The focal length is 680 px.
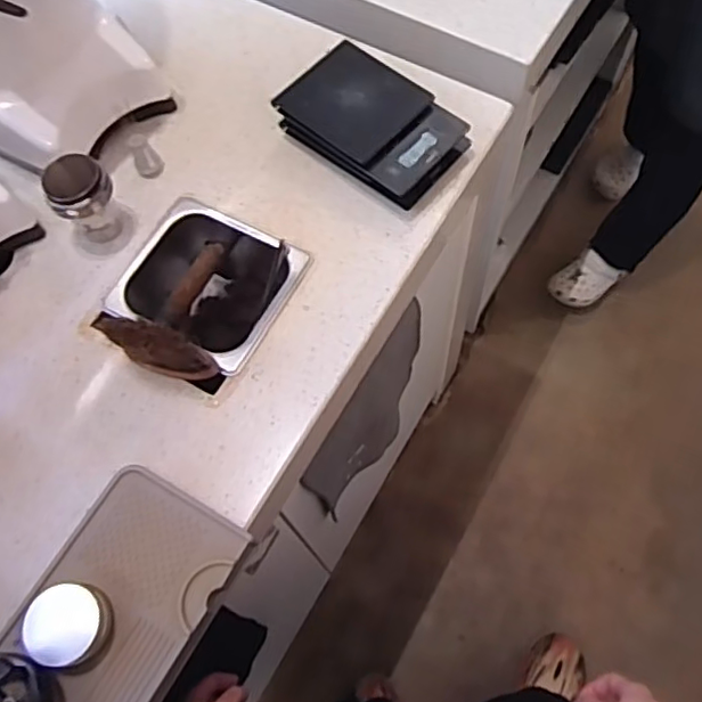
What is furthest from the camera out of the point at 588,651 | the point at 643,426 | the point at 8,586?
the point at 643,426

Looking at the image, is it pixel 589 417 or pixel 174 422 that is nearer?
pixel 174 422

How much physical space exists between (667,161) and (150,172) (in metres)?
1.002

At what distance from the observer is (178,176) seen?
0.772m

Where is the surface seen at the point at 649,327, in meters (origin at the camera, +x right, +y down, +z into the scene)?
(0.656, -0.052, 1.485)

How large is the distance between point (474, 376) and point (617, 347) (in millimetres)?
328

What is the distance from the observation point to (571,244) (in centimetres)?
153.6

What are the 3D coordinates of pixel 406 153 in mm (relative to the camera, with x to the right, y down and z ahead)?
(59, -209, 714)

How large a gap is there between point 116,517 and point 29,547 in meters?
0.082

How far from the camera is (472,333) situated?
4.838ft

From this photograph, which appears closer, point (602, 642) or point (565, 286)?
point (602, 642)

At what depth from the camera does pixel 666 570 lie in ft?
4.176

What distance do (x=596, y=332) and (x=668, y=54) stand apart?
575mm

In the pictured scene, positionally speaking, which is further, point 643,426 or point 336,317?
point 643,426

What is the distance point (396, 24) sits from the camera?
2.741 ft

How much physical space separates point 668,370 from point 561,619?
569mm

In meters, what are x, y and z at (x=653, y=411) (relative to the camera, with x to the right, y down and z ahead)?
(0.632, 0.127, 1.412)

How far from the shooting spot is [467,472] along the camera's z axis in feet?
4.547

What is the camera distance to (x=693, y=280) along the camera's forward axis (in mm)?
1478

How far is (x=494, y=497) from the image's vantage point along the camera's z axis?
1.376 metres

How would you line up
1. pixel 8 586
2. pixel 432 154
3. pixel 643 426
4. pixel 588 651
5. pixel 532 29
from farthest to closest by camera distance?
pixel 643 426 → pixel 588 651 → pixel 532 29 → pixel 432 154 → pixel 8 586

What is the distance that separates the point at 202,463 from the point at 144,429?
0.070 metres

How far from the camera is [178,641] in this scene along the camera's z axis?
57.5 cm
